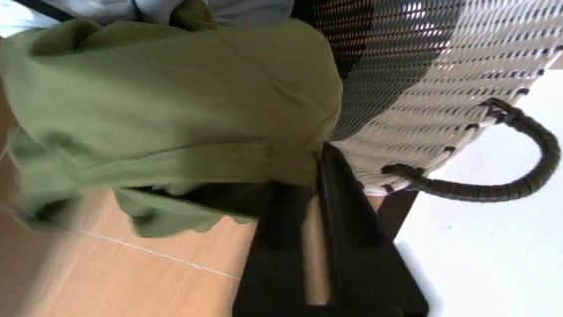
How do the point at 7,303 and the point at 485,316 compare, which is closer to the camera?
Pretty sure it's the point at 7,303.
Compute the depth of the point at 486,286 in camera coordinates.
Maybe 66.1 centimetres.
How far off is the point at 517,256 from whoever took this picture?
It's roughly 63.7 centimetres from the lens.
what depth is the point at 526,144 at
Its depth is about 70.6 centimetres.
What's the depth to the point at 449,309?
It's 70.2 centimetres away.
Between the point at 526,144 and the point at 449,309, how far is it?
Looks like 40.5 centimetres.
